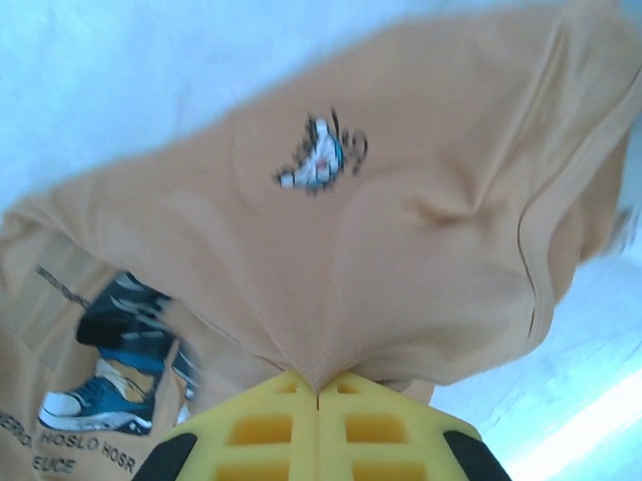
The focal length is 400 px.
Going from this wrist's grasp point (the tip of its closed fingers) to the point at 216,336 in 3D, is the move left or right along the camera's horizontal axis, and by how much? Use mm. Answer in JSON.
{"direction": "left", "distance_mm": 61}

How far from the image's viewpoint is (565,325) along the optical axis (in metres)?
0.208

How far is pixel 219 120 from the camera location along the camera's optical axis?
261 millimetres

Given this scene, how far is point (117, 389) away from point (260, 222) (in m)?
0.143

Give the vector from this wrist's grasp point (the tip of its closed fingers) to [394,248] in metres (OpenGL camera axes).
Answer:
(0.038, 0.032, -0.100)

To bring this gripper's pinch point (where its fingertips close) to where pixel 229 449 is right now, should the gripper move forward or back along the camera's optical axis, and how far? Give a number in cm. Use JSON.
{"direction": "back", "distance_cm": 3.3}

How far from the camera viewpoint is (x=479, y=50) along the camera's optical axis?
8.84 inches

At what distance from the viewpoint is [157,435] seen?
0.799ft

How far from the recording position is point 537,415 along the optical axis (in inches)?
8.11

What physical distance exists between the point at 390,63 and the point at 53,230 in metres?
0.254

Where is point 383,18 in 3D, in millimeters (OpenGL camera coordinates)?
(43, 140, -245)

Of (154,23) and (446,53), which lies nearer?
(446,53)

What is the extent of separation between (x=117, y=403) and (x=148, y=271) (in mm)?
95

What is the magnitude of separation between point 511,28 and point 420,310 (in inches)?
6.78

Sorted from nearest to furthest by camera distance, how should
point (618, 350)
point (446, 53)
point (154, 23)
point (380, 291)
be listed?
1. point (380, 291)
2. point (618, 350)
3. point (446, 53)
4. point (154, 23)

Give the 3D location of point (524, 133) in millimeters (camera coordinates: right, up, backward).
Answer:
(112, 58, -209)

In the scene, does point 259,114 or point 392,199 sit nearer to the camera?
point 392,199

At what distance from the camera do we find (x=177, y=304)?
0.241 meters

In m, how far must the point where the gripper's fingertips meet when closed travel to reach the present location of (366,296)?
0.090

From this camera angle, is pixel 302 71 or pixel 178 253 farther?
pixel 302 71

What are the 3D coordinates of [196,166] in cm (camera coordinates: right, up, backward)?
(-7.6, 4.8, -25.1)

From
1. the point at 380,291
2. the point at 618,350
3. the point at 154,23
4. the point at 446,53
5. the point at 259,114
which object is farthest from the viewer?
the point at 154,23

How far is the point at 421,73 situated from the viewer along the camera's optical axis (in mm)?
229

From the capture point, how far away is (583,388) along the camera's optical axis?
0.203 m

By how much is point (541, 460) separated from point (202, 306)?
195mm

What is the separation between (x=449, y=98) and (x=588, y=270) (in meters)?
0.120

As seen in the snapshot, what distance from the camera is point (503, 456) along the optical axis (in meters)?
0.208
